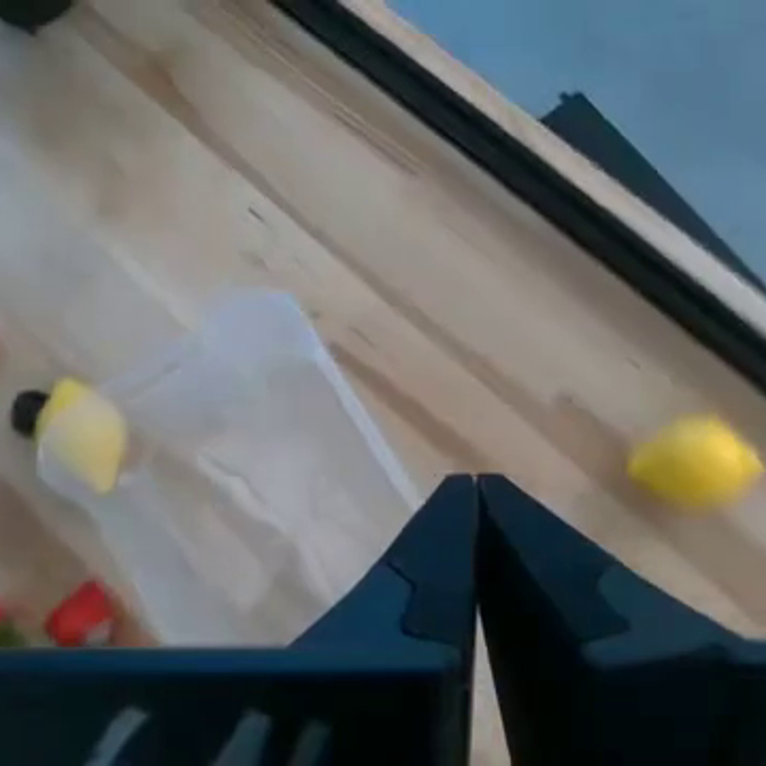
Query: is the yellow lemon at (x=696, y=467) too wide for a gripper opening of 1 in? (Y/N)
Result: Y
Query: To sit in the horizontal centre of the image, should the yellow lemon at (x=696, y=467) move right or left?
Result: left
